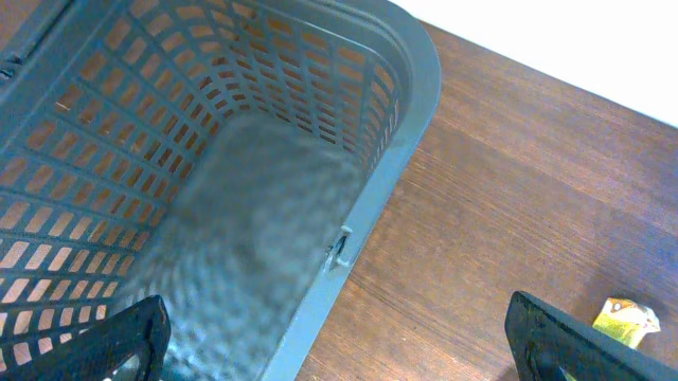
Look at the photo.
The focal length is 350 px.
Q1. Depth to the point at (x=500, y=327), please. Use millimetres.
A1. 436 millimetres

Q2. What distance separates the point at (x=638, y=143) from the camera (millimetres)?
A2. 480 millimetres

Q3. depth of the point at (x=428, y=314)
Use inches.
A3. 17.6 inches

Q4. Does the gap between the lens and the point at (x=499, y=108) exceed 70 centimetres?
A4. nope

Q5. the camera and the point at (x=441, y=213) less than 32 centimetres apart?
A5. nope

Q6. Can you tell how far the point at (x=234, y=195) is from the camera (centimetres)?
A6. 47.9 centimetres

